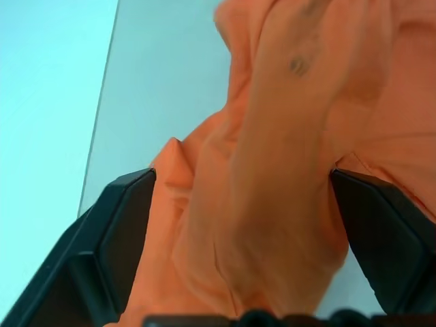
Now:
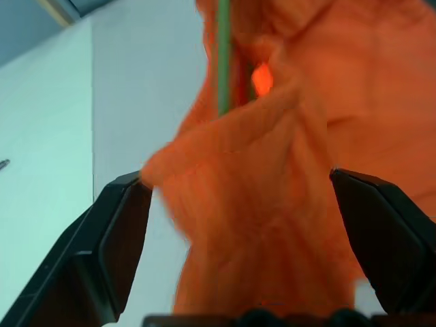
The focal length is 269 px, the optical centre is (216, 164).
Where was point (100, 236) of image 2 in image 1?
on the gripper
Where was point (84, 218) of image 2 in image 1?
on the gripper
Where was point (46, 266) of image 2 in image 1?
on the gripper
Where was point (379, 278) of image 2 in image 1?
on the gripper
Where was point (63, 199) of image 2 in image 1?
[85, 11]
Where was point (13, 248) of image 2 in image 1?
[31, 49]
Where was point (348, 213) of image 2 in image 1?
on the gripper
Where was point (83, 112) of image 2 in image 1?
out of view
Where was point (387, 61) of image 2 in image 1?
out of view
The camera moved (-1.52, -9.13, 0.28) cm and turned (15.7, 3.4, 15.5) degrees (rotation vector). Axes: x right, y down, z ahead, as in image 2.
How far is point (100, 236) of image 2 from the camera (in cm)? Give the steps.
Match in image 1: it moves with the camera, so can't triangulate
Depth ~ 6.4 cm
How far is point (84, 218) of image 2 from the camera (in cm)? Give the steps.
Match in image 1: it moves with the camera, so can't triangulate
Depth ~ 6.9 cm
